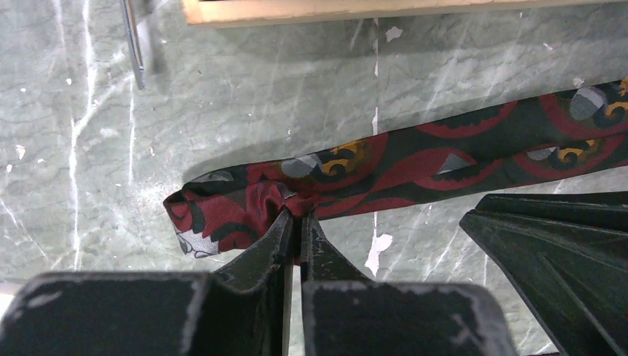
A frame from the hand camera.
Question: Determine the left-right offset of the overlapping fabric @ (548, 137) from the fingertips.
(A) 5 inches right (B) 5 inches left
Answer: (A) 5 inches right

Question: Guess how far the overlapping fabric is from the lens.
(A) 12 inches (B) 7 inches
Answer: (B) 7 inches

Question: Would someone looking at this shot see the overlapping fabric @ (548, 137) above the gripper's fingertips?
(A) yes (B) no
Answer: (A) yes

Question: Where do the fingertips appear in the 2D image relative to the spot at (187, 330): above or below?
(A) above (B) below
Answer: (A) above

